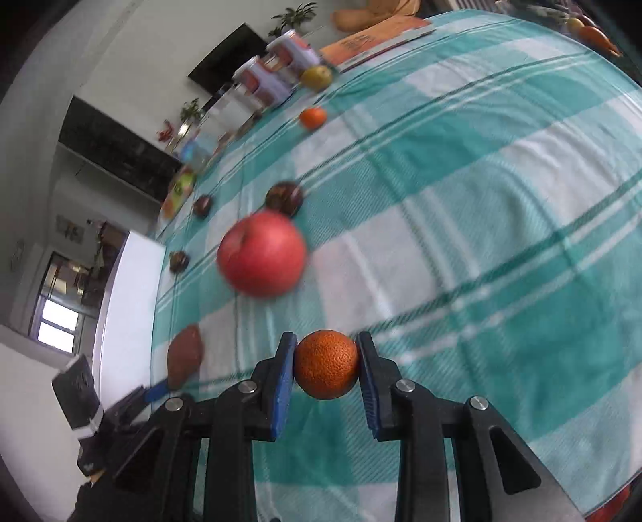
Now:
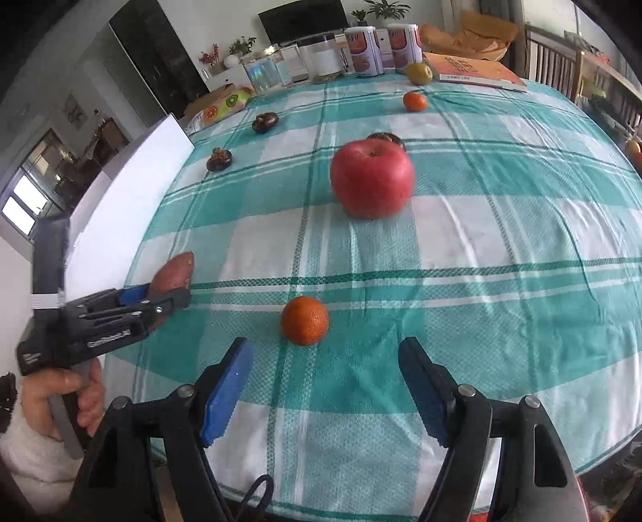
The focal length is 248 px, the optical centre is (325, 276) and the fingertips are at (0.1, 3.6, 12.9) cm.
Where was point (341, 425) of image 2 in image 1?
[293, 495]
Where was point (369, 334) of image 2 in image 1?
[295, 418]
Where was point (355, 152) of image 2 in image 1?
[230, 245]
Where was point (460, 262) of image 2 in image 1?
[369, 319]
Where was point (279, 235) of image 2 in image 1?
[225, 331]
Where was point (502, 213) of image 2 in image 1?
[422, 219]
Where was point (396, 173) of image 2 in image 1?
[267, 254]
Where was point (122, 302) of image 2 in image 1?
[148, 400]
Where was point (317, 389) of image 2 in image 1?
[271, 467]
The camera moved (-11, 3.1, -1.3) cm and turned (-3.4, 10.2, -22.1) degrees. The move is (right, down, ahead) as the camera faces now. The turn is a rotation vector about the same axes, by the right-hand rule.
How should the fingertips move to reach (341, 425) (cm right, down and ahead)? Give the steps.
Match in image 1: (293, 495)
Lens distortion: too large to triangulate
Depth: about 13.5 cm
Right of the camera: about 1.0 cm
Down from the camera: about 9.4 cm
Offset = (right, down, depth) - fingertips = (1.0, 9.4, 13.5) - (0.1, 3.6, 12.9) = (0.9, 5.8, 0.6) cm
Would closing now pinch that exact spot? no
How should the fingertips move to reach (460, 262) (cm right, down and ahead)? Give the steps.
Match in image 1: (369, 319)
Lens distortion: too large to triangulate
Depth: about 16.6 cm
Right of the camera: about 10.2 cm
Down from the camera: about -1.1 cm
Offset = (right, down, depth) - fingertips = (10.2, -1.1, 16.6) - (0.1, 3.6, 12.9) = (10.1, -4.7, 3.7) cm
Would closing now pinch that exact spot? no
